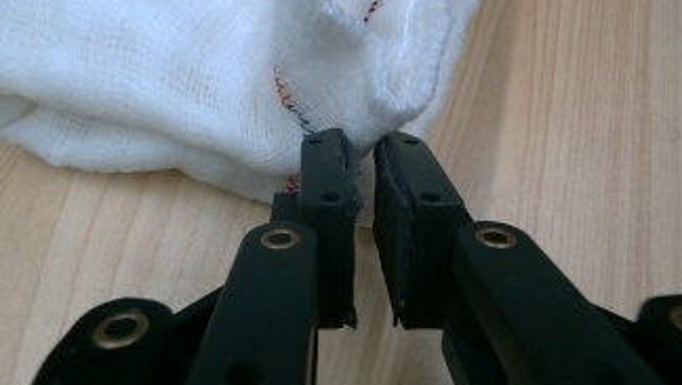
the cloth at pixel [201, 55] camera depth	10.9 centimetres
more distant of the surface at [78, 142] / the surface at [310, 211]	the surface at [78, 142]
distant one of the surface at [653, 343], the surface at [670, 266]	the surface at [670, 266]
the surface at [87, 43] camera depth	11.1 centimetres
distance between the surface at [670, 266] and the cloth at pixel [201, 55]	12.7 centimetres
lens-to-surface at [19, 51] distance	11.1 centimetres
